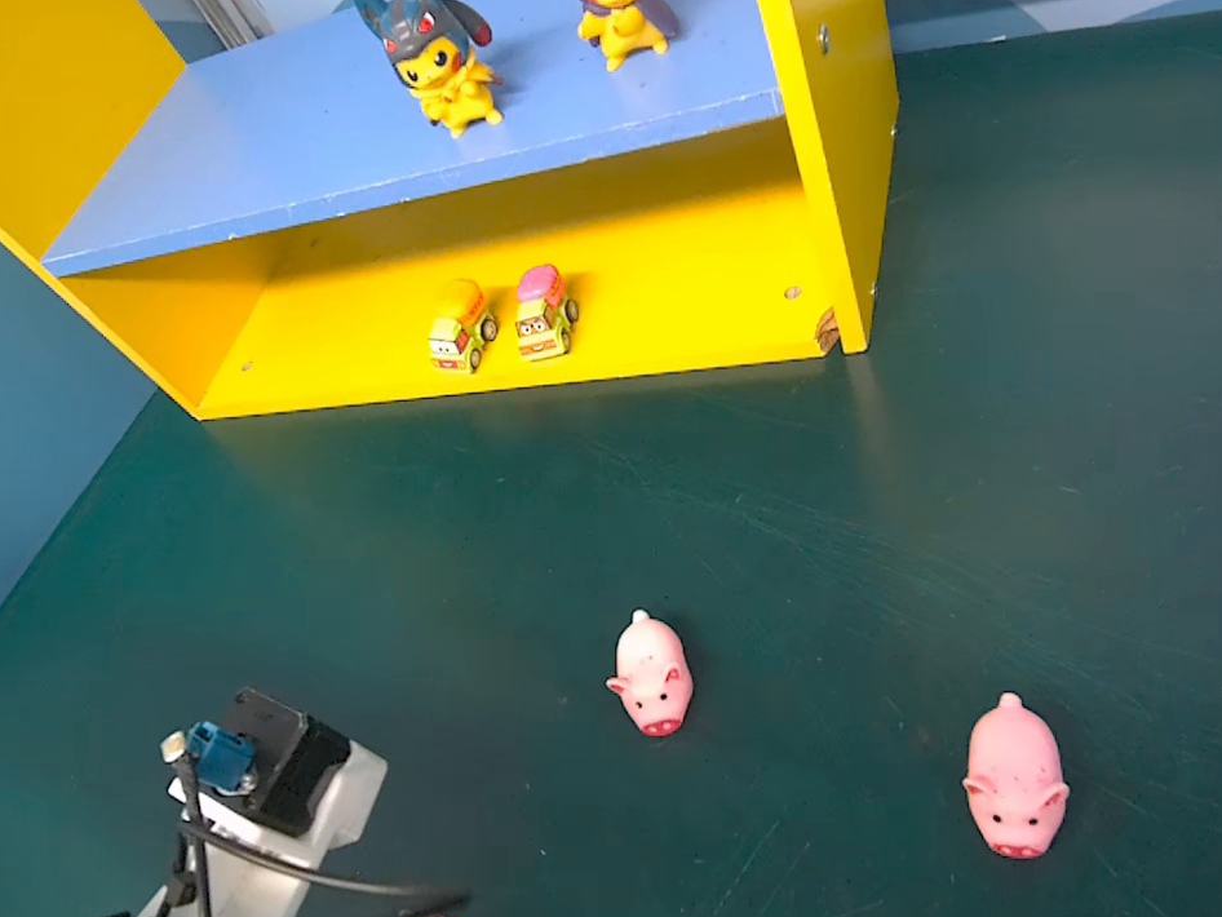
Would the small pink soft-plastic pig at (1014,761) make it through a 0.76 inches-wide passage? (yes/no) no
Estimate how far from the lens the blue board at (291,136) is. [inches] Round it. 21 inches
